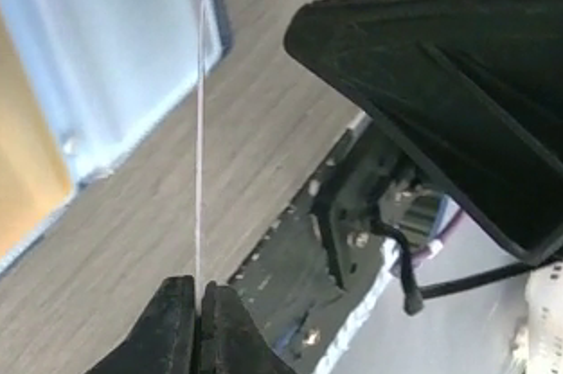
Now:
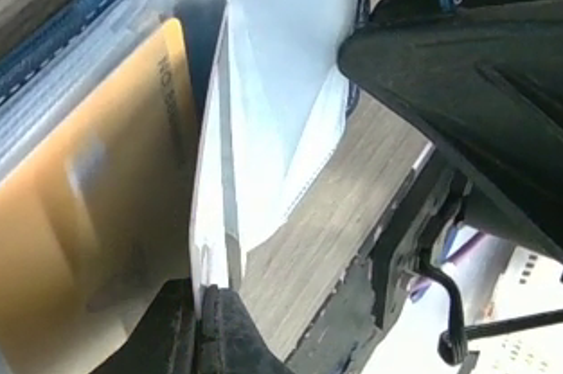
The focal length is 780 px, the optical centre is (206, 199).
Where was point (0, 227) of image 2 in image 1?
out of view
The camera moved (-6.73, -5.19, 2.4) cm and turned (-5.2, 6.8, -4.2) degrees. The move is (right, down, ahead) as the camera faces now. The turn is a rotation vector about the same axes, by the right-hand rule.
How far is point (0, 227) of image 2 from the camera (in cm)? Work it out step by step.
Match in image 1: out of view, so can't triangulate
Estimated depth ≈ 10.9 cm
